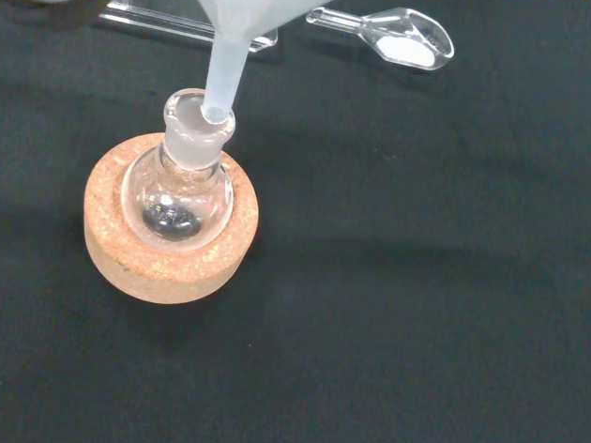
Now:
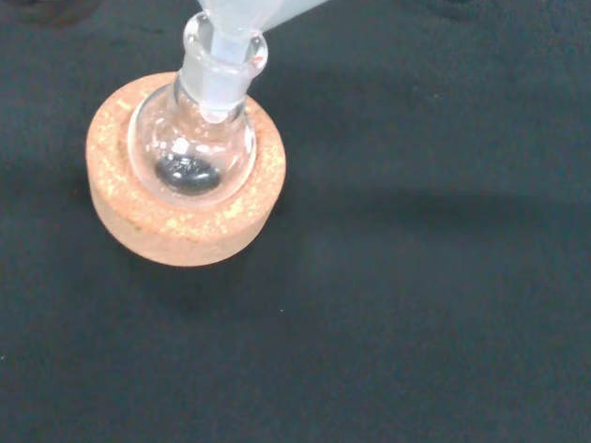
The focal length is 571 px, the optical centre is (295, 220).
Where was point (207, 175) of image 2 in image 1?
[189, 224]
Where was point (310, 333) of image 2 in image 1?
[275, 367]
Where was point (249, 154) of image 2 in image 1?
[227, 205]
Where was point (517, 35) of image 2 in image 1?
[468, 104]
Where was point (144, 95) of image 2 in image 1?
[138, 152]
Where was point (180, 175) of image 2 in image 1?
[166, 224]
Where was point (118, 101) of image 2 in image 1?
[114, 157]
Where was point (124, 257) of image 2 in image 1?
[111, 294]
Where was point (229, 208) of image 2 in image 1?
[207, 253]
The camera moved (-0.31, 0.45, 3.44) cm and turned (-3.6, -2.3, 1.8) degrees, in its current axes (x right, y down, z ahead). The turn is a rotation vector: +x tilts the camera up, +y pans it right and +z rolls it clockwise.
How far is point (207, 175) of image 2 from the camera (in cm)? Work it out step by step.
Same point in image 1: (189, 224)
Lens distortion: small
With the camera's turn undone = (189, 224) rotated by (3.6, 2.3, -1.8) degrees = (212, 191)
Parallax in y = 191 − 175 = 16 px
Pixels from centre = 191 − 220 = -29 px
Depth = (focal length × move down − pixels from centre × move ahead) / parallax = (571 × 0.45 − (-29) × 3.44) / 16 = (256.95 − (-99.76)) / 16 = 356.71 / 16 = 22.3 cm
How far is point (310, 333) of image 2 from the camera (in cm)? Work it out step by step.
Same point in image 1: (275, 367)
Lens distortion: small
With the camera's turn undone = (275, 367) rotated by (3.6, 2.3, -1.8) degrees = (302, 329)
Parallax in x = 302 − 310 = -8 px, too small to triangulate
Depth by eye ≈ 24.1 cm
